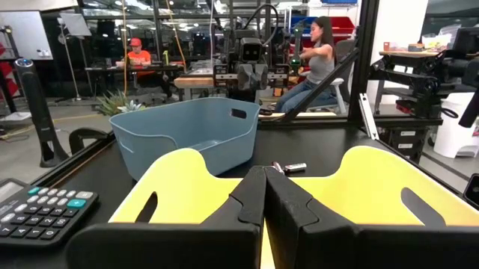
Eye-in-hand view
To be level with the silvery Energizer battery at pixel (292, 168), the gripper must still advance 34.0 cm.
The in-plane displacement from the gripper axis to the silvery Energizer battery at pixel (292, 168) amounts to 9.0 cm right and 17.1 cm down.
